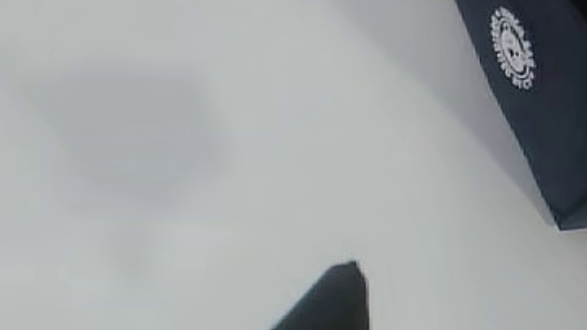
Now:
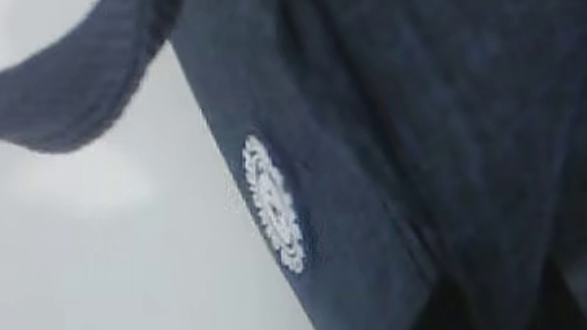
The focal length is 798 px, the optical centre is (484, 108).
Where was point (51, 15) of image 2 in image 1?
[313, 61]
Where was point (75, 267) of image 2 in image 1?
[340, 245]
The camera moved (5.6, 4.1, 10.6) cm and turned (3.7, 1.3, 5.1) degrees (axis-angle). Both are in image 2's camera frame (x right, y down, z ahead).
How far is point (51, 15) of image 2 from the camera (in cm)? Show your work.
In image 1: (313, 61)
Lens distortion: small
Corrected for the turn = (313, 61) rotated by (-3.7, -1.3, -5.1) degrees = (293, 129)
Disparity in x = 293 - 51 = 242 px
Pixels from centre = 293 - 484 = -191 px
Depth = (focal length * move right - pixels from centre * move ahead) / disparity = (798 * 5.6 - (-191) * 10.6) / 242 = (4468.8 - (-2024.6)) / 242 = 6493.4 / 242 = 26.8 cm
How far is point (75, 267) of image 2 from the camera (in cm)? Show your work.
In image 1: (340, 245)
Lens distortion: small
Corrected for the turn = (340, 245) rotated by (-3.7, -1.3, -5.1) degrees = (334, 313)
Disparity in x = 334 - 75 = 259 px
Pixels from centre = 334 - 484 = -150 px
Depth = (focal length * move right - pixels from centre * move ahead) / disparity = (798 * 5.6 - (-150) * 10.6) / 259 = (4468.8 - (-1590)) / 259 = 6058.8 / 259 = 23.4 cm
